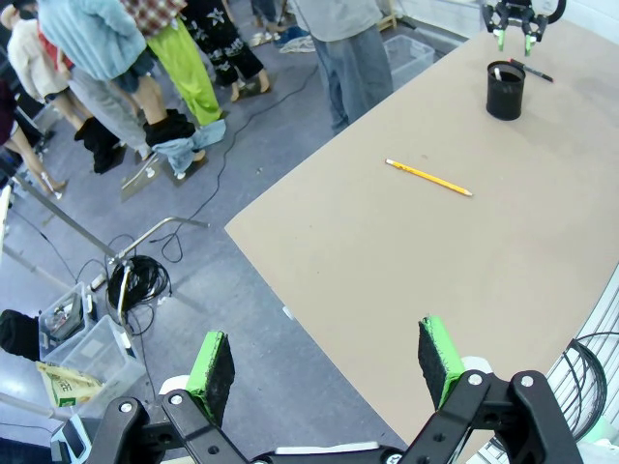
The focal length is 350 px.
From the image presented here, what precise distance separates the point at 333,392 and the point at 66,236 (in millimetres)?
2590

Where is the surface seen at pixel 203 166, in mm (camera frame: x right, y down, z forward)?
(-706, -472, 2268)

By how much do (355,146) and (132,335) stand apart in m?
1.671

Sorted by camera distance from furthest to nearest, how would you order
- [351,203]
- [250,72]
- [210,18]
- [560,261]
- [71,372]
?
1. [250,72]
2. [210,18]
3. [71,372]
4. [351,203]
5. [560,261]

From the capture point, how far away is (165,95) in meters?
3.042

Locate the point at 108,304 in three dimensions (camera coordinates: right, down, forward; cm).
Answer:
(-122.4, 41.4, 188.9)

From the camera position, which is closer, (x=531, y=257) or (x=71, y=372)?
(x=531, y=257)

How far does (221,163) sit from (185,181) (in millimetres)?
281

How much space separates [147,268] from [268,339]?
2.972 ft

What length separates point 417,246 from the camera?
1.778ft

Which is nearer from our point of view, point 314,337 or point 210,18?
point 314,337

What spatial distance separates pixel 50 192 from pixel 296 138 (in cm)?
269.5

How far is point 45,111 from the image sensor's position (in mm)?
4093

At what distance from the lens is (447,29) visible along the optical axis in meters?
2.233

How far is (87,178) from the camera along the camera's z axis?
2821 mm

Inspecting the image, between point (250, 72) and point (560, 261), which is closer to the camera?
point (560, 261)

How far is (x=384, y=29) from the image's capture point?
258.3 cm

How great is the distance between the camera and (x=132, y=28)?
1.323 meters

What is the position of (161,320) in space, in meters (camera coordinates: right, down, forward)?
(-0.786, 0.447, 1.727)

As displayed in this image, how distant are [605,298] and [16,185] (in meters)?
5.171

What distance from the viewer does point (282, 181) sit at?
0.701 meters

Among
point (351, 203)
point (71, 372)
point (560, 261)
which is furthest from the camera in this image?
point (71, 372)

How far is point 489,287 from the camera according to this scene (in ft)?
1.546
